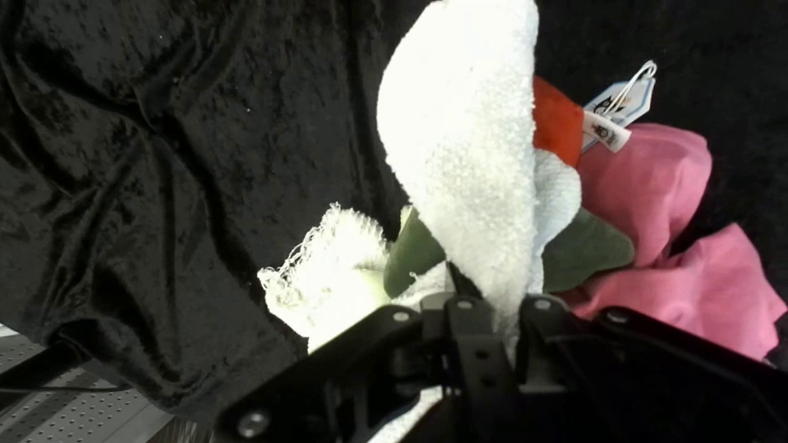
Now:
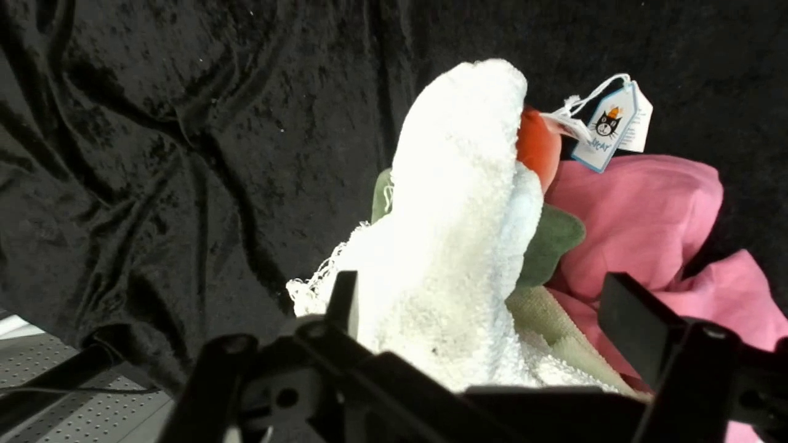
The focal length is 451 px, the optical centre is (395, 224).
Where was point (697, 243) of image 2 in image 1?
[685, 217]
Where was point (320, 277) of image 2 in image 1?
[292, 264]
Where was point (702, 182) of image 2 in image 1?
[689, 151]
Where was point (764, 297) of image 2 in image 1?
[756, 273]
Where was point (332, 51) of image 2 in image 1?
[298, 23]
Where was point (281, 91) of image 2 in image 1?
[245, 68]
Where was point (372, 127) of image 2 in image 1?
[342, 104]
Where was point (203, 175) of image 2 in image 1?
[167, 159]
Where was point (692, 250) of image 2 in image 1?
[680, 224]
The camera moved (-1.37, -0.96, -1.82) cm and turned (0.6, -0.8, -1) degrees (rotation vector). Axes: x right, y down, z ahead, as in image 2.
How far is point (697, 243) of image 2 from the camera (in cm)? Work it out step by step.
Same point in image 1: (685, 217)
Lens distortion: small
Without the rotation = (685, 217) rotated by (-0.6, 0.8, 1) degrees = (694, 227)
Parallax in y = 227 - 243 = -16 px
Pixels from centre = 227 - 224 = 3 px
Depth = (focal length × move down - pixels from centre × move ahead) / parallax = (451 × (-0.96) - 3 × (-1.82)) / (-16) = (-432.96 - (-5.46)) / (-16) = -427.5 / (-16) = 26.7 cm
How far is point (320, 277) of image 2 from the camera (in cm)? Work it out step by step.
Same point in image 1: (292, 264)
Lens distortion: small
Without the rotation = (292, 264) rotated by (-0.6, 0.8, 1) degrees = (298, 267)
Parallax in x = 298 - 320 = -22 px
Pixels from centre = 298 - 395 = -97 px
Depth = (focal length × move right - pixels from centre × move ahead) / parallax = (451 × (-1.37) - (-97) × (-1.82)) / (-22) = (-617.87 - 176.54) / (-22) = -794.41 / (-22) = 36.1 cm
